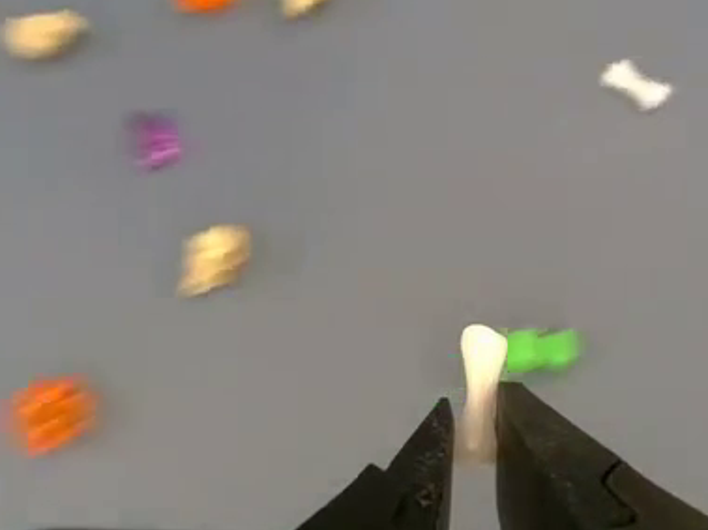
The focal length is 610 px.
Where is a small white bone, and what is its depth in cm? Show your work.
Position in the image: (647, 90)
Endpoints: (608, 67), (663, 102)
Size in the image = sqrt((663 - 608)**2 + (102 - 67)**2) = 65 px
Actual size ~ 2.6 cm
Depth = focal length * actual size / size in the image = 610 * 2.6 / 65 = 24.4 cm
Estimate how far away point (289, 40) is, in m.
0.255
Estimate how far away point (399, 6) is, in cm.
25.9
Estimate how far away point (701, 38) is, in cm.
25.1
